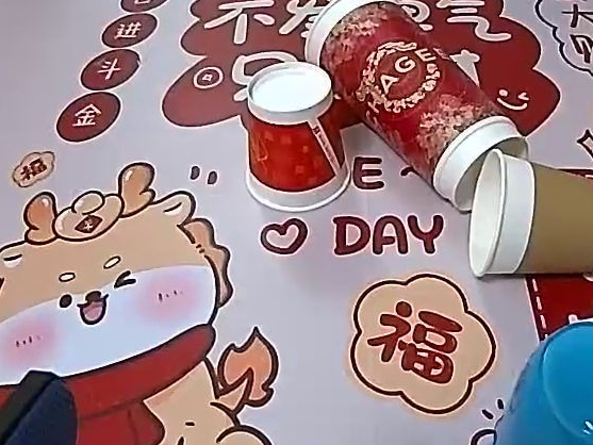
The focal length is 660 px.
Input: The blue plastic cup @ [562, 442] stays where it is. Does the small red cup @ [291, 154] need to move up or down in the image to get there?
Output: down
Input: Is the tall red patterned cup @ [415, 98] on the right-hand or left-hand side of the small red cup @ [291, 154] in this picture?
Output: right
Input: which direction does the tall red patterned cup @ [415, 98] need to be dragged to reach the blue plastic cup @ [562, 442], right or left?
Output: right
